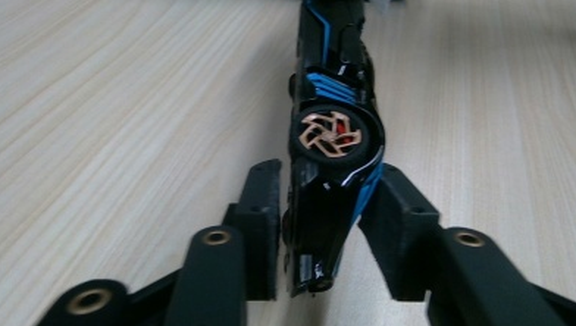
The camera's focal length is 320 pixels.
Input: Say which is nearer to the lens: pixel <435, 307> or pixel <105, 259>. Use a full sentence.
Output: Between pixel <105, 259> and pixel <435, 307>, the nearer to the camera turns out to be pixel <435, 307>.
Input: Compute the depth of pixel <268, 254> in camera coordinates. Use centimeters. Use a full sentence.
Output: From where the picture was taken, pixel <268, 254> is about 7 cm away.
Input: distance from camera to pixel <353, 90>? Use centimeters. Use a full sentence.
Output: The depth of pixel <353, 90> is 9 cm.
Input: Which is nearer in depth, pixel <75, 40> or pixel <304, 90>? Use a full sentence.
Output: In this photo, of pixel <75, 40> and pixel <304, 90>, the one closer to the camera is pixel <304, 90>.
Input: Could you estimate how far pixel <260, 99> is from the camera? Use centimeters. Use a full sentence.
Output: From the look of it, pixel <260, 99> is 19 cm from the camera.
